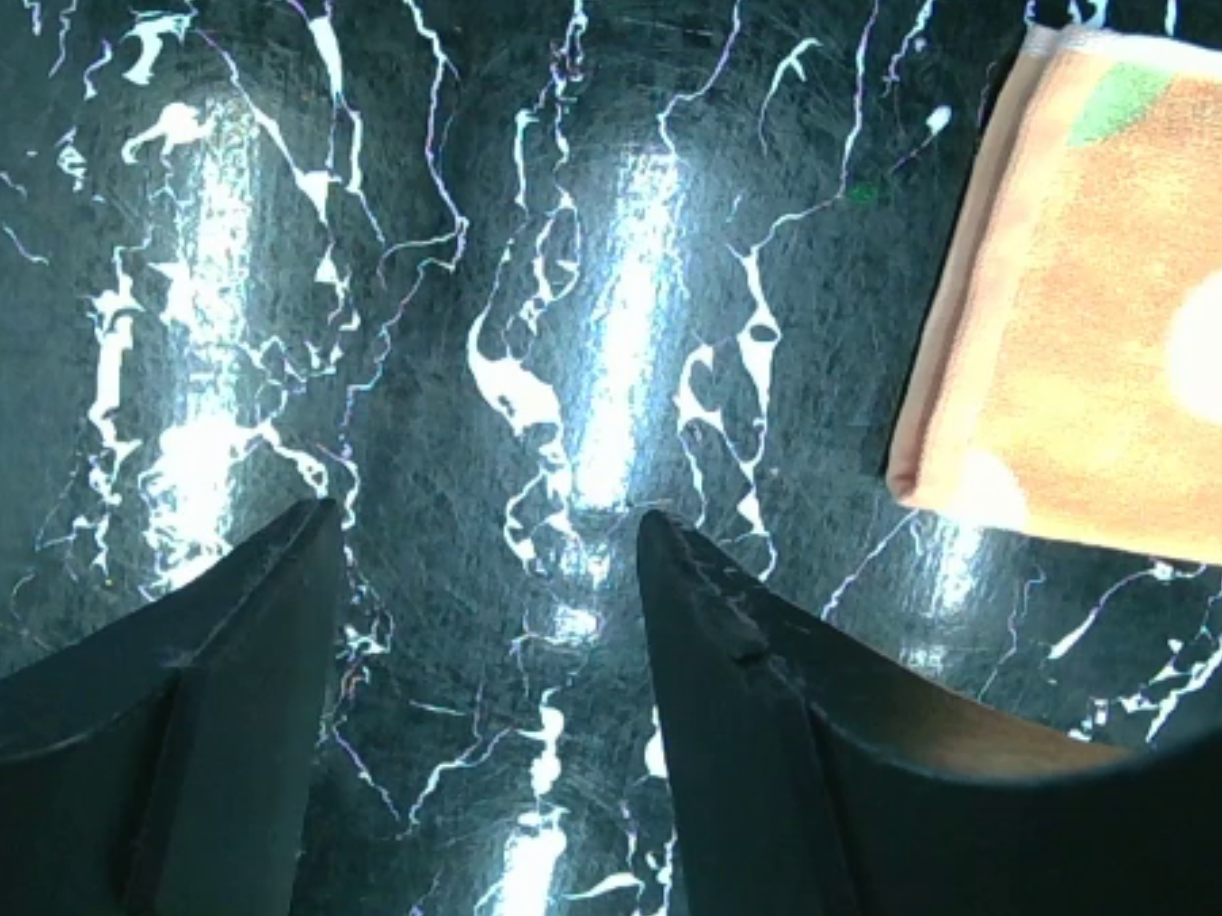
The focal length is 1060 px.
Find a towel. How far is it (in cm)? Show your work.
Pixel: (1139, 383)
Endpoints: (1122, 547), (1211, 51)
Span in pixels = sqrt((1211 - 1122)^2 + (547 - 51)^2) = 504 px
Physical span ≈ 12.8 cm
Distance from the camera = focal length * physical span / span in pixels = 1060 * 12.8 / 504 = 26.9 cm
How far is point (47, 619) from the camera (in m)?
0.280
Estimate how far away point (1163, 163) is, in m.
0.251
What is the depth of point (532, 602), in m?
0.287
